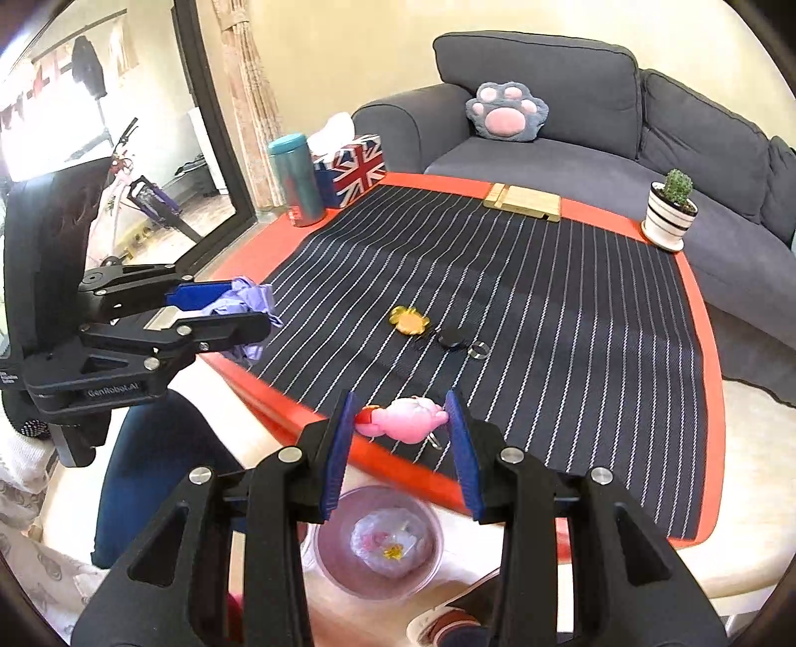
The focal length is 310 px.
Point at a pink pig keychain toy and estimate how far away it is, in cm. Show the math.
Pixel: (410, 421)
Edges: (360, 411), (441, 425)
Apparent size = sqrt((441 - 360)**2 + (425 - 411)**2) = 82 px
Real size ~ 3.2 cm
Distance = focal length * real size / apparent size = 310 * 3.2 / 82 = 12.1 cm
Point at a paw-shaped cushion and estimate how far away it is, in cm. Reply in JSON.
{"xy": [504, 111], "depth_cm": 78.4}
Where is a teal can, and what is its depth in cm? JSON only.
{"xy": [291, 158], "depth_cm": 41.0}
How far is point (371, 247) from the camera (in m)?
0.408
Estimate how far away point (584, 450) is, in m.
0.202
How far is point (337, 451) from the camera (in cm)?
8.7
